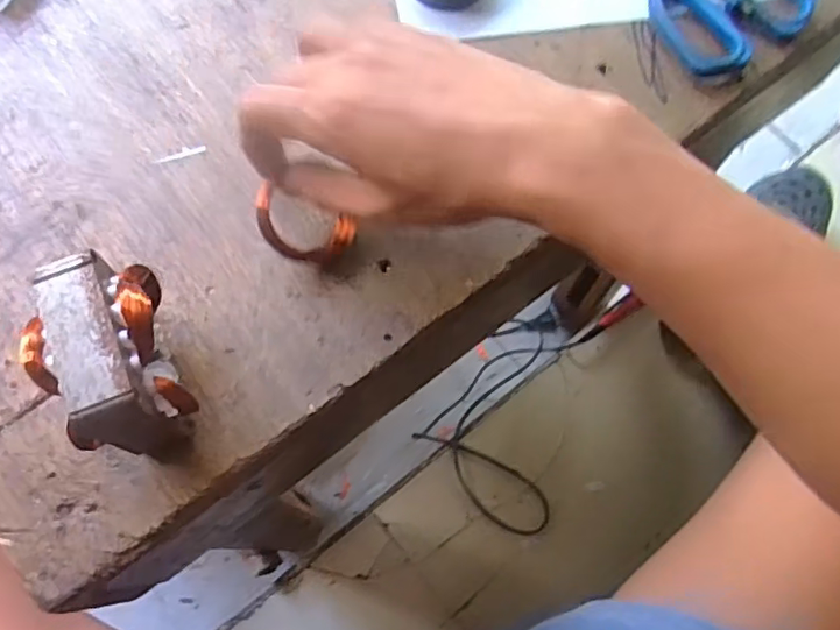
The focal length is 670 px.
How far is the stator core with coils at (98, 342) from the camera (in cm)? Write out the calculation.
Edges: (93, 249), (93, 451)
True span ≈ 9.0 cm
Span in pixels = 451 - 249 = 202 px
Distance = focal length * true span / span in pixels = 670 * 9.0 / 202 = 29.9 cm
